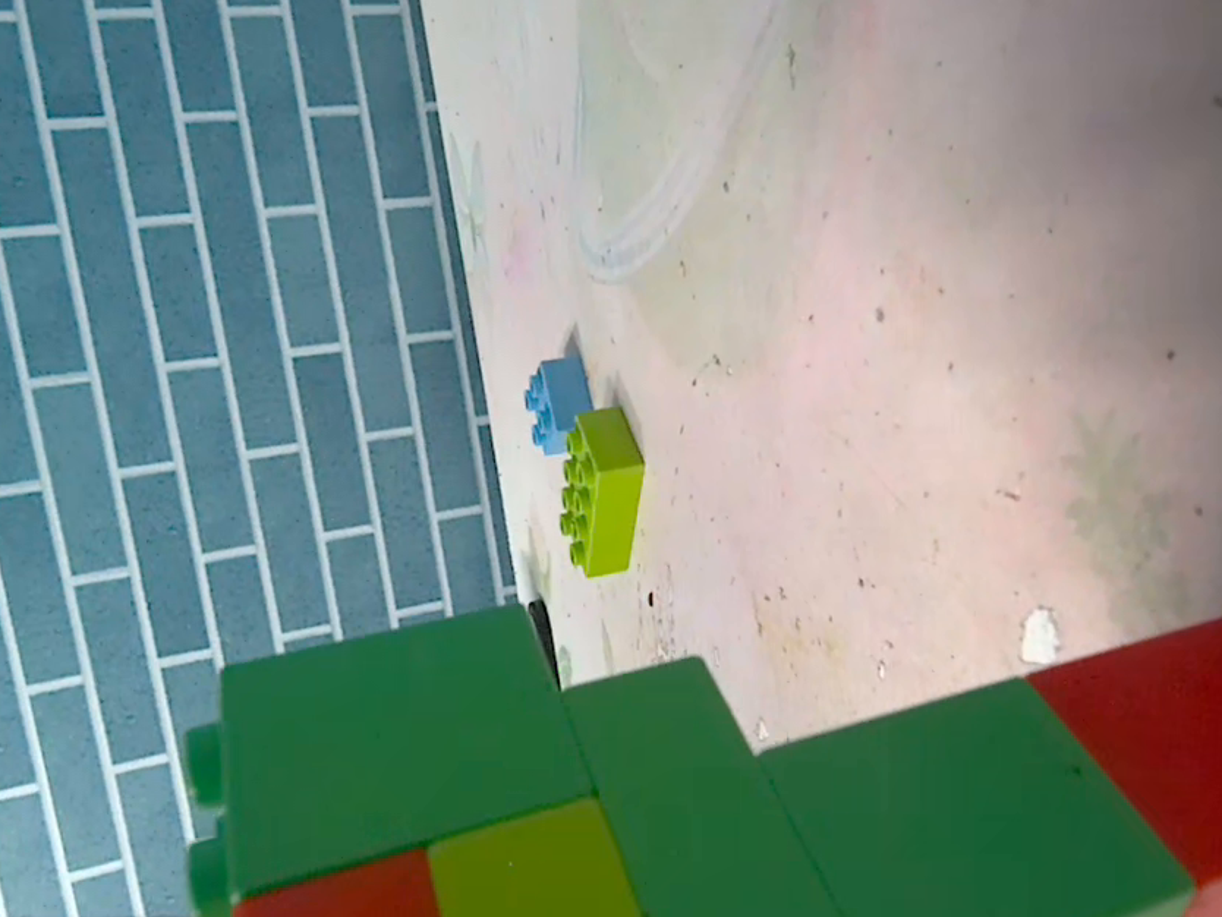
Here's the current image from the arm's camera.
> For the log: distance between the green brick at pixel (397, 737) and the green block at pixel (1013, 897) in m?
0.07
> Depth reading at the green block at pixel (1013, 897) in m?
0.10
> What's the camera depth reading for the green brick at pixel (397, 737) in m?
0.11
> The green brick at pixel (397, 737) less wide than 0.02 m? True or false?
False
